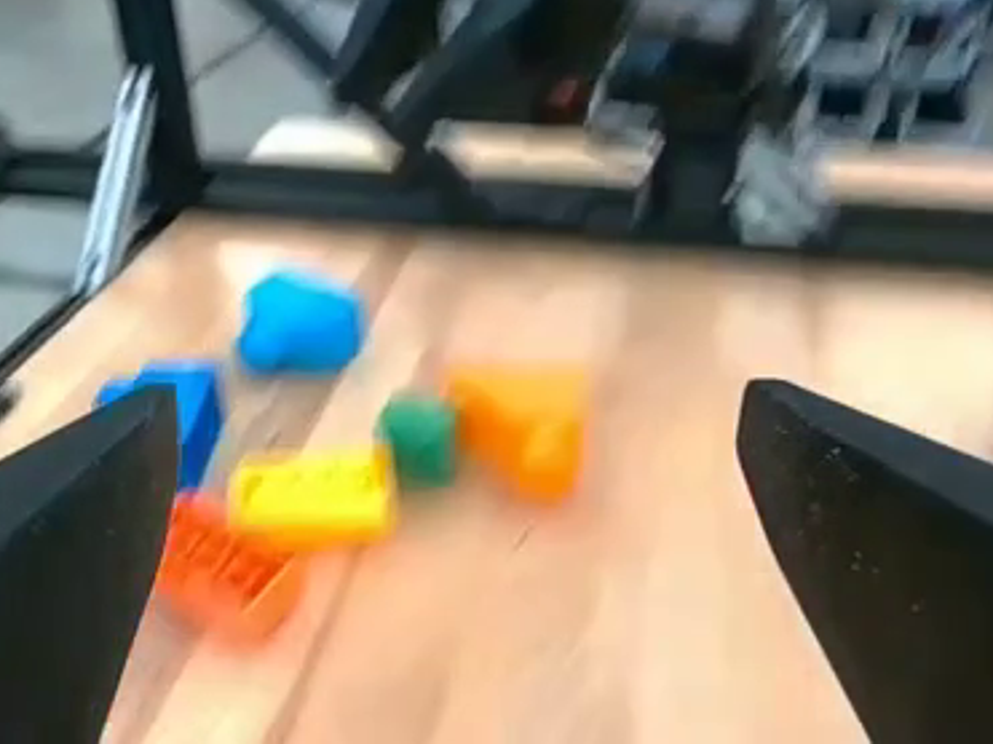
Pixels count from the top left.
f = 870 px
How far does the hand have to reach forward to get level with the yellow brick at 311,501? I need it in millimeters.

approx. 200 mm

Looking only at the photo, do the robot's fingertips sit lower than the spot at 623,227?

yes

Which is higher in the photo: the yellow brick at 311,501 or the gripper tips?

the gripper tips

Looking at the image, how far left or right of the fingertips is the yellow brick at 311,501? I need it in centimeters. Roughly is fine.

left 4 cm

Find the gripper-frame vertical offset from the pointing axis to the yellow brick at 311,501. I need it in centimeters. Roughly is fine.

down 16 cm

